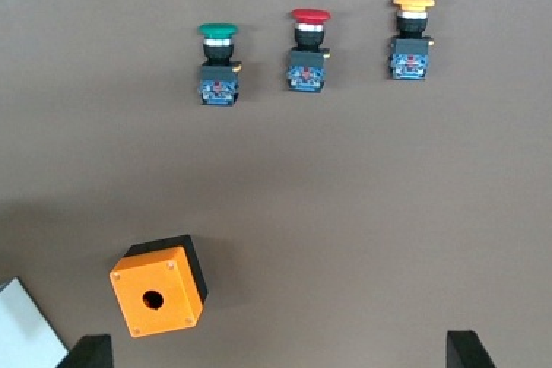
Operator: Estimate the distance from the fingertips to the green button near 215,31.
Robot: 41.6 centimetres
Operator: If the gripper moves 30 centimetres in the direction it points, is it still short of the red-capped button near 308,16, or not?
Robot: yep
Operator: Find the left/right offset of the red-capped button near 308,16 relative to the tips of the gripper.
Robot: right 0.7 centimetres
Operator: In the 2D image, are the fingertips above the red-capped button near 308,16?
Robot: nope
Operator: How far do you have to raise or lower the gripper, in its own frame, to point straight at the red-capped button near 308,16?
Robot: up 12.9 centimetres
